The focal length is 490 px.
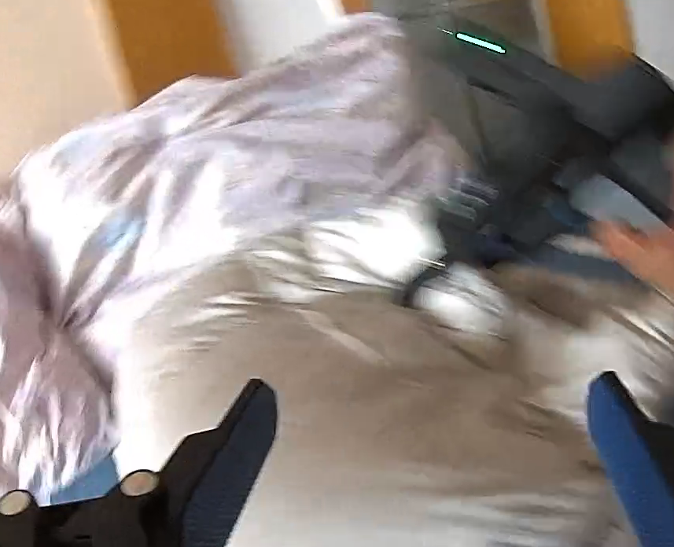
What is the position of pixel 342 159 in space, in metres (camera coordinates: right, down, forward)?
(0.005, -0.137, 0.576)

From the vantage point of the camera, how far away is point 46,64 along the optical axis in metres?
0.514

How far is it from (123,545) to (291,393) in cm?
12.6

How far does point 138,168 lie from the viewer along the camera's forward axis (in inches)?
19.88

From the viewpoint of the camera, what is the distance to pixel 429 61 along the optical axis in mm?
1176

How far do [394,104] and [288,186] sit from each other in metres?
0.200

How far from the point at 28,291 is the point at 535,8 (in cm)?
157.3

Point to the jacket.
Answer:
(404, 498)

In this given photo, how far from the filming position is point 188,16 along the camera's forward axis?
0.584 meters

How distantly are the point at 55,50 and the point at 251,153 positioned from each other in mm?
325

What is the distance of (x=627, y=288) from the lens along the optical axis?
19.7 cm

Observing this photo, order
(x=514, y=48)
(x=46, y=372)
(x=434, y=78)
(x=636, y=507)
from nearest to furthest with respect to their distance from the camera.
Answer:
(x=636, y=507) → (x=514, y=48) → (x=46, y=372) → (x=434, y=78)

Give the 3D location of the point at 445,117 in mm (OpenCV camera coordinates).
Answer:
(285, -425, 1245)

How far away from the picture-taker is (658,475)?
70 mm

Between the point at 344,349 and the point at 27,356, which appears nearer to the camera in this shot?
the point at 344,349

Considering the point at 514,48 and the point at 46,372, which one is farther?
the point at 46,372

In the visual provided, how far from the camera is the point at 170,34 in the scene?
57.8 centimetres

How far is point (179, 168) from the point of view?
0.511 m
